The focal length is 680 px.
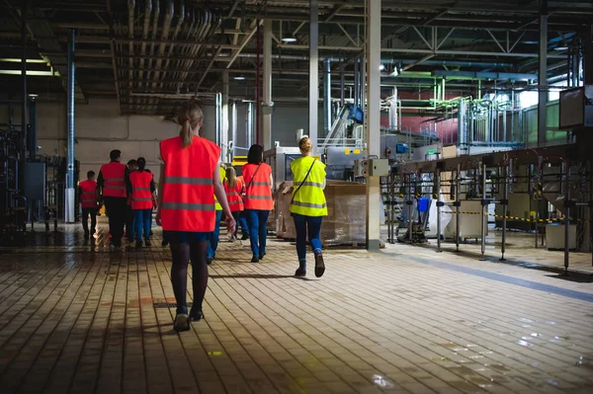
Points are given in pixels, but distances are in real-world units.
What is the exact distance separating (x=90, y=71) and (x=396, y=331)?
2807 cm

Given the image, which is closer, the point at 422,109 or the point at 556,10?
the point at 556,10

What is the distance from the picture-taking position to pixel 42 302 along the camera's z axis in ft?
21.2

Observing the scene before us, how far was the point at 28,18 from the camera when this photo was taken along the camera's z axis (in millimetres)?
18719

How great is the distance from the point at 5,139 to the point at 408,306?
12161 millimetres

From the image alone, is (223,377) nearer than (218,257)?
Yes

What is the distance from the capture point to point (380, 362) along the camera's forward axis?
4.17 m

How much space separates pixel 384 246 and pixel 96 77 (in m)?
20.9

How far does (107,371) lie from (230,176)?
13.3ft

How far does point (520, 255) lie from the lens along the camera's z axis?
40.1 feet

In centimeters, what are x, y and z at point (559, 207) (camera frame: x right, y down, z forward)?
(482, 20, 1245)

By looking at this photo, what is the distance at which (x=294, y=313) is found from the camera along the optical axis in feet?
19.5

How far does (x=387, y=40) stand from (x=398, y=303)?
1917cm

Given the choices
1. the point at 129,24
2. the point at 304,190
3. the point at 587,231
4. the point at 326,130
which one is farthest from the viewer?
the point at 326,130

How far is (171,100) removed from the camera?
99.6 feet

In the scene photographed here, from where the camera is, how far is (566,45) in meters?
22.7

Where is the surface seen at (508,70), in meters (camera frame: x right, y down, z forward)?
(8.85, -5.28, 28.38)

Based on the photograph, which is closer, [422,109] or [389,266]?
[389,266]

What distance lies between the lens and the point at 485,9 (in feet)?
60.9

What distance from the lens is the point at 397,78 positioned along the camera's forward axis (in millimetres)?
29359

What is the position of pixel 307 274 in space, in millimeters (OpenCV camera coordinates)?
(150, 1016, 8961)

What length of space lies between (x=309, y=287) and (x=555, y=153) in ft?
15.5

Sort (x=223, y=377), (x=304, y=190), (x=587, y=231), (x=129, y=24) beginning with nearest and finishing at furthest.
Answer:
1. (x=223, y=377)
2. (x=304, y=190)
3. (x=587, y=231)
4. (x=129, y=24)
